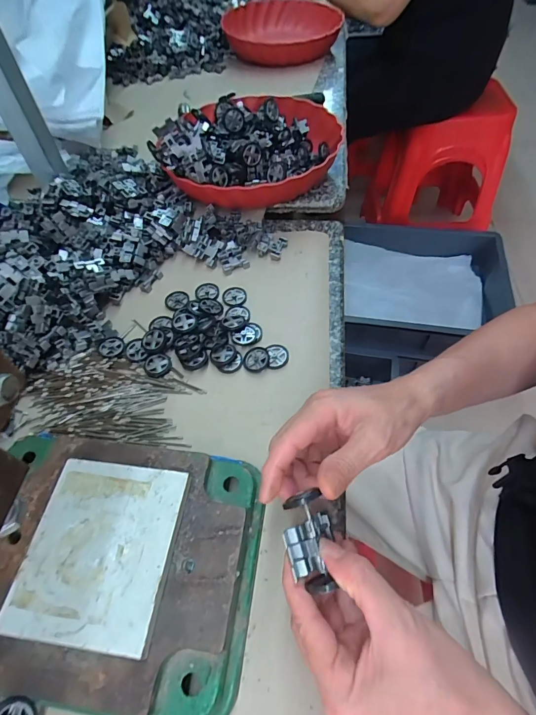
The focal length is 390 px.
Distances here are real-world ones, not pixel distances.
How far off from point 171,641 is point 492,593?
28.9cm

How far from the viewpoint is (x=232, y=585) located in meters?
0.247

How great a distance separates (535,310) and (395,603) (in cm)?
30.0

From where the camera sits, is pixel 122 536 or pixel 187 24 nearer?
pixel 122 536

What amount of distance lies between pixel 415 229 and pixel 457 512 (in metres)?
0.992

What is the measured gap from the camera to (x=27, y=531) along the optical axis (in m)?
0.272

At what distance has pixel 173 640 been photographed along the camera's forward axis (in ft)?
0.763

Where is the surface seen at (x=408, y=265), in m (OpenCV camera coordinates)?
(0.449, -0.294, 1.242)

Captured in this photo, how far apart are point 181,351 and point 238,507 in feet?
0.574

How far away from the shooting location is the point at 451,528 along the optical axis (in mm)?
411

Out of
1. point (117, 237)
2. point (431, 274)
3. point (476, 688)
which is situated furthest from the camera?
point (431, 274)

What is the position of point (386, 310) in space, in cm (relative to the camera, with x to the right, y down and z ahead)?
(37.5, -14.7, 122.5)

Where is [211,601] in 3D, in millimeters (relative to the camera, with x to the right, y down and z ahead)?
(-35, 152, 242)

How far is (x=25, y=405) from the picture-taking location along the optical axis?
0.378 m

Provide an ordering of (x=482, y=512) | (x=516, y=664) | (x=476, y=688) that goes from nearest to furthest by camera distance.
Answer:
(x=476, y=688)
(x=516, y=664)
(x=482, y=512)

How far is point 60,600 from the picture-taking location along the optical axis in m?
0.236

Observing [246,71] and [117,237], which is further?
[246,71]

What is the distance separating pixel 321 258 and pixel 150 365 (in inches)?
9.40

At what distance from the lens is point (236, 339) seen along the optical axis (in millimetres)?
401

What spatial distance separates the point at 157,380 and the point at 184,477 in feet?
0.442

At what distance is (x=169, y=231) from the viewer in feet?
1.590

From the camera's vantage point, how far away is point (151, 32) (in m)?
0.778

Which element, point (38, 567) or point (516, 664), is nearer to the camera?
point (38, 567)
